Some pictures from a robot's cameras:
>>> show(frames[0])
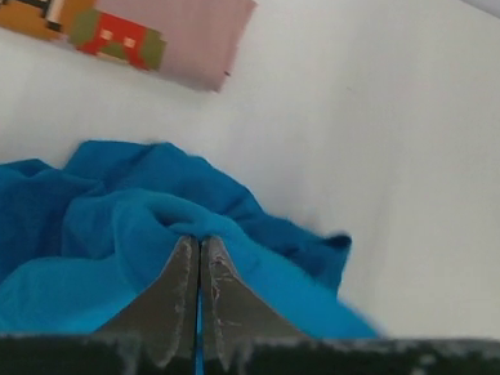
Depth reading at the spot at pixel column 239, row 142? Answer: The depth is 47.8 centimetres.
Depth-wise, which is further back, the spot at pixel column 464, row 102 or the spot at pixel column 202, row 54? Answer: The spot at pixel column 464, row 102 is further.
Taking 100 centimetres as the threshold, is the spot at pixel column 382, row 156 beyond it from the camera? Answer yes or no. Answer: no
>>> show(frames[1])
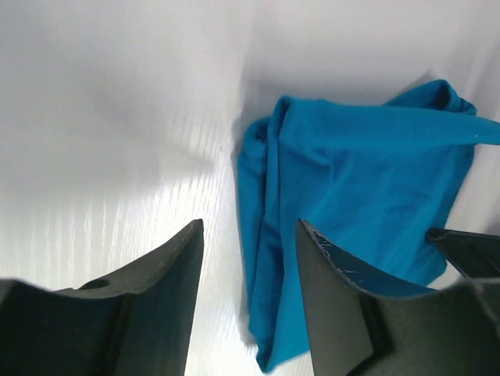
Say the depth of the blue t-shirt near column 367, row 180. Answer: It's about 24.0 centimetres away.
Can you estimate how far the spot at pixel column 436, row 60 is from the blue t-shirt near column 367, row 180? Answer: approx 11.3 centimetres
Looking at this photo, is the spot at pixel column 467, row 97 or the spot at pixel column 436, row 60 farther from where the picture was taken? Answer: The spot at pixel column 467, row 97, it's more distant.
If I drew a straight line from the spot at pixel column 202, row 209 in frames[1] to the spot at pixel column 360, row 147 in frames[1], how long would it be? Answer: ~11.7 centimetres
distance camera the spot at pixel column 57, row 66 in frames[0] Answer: It's 43.8 centimetres away.
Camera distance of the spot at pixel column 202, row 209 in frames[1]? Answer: Depth: 18.3 centimetres.
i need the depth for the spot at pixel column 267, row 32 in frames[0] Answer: It's about 51.9 centimetres away.
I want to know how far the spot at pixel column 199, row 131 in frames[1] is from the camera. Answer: The spot at pixel column 199, row 131 in frames[1] sits about 16.7 centimetres away.
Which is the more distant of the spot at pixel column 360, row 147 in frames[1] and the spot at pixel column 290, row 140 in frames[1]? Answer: I think the spot at pixel column 360, row 147 in frames[1].
